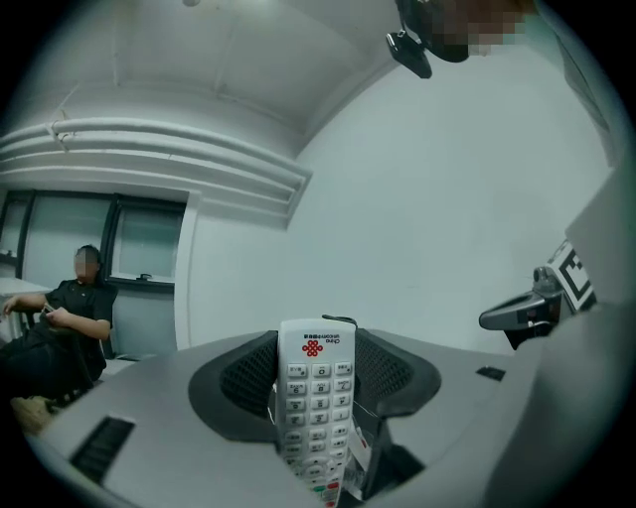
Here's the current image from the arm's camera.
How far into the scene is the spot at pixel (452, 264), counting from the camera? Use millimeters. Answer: 460 mm
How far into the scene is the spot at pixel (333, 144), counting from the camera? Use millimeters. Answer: 1083 mm
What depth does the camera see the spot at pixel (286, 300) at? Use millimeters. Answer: 1451 mm
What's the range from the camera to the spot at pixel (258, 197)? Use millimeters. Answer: 1442 mm
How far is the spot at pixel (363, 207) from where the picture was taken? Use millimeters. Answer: 828 mm
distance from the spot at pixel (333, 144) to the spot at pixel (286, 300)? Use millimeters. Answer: 1494 mm
